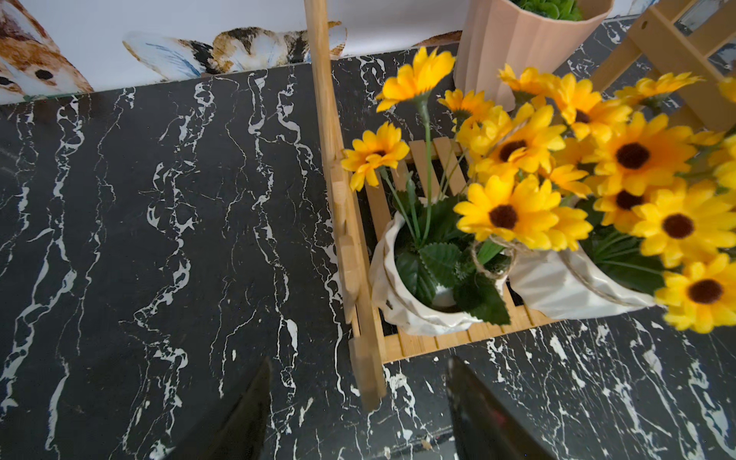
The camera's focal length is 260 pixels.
Pointing the fingers straight at the beige succulent pot at pixel 510,35 calls for a shift of 15.2 centimeters right and 13.0 centimeters up.
The forward distance from the fingertips along the tool axis to the beige succulent pot at pixel 510,35 is 25.0 centimeters.
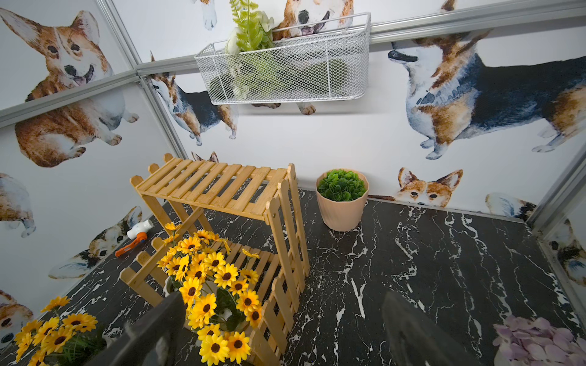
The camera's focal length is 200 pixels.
The forward distance from the fingertips along the tool axis to the beige succulent pot at pixel 340,214 is 37.4 centimeters.
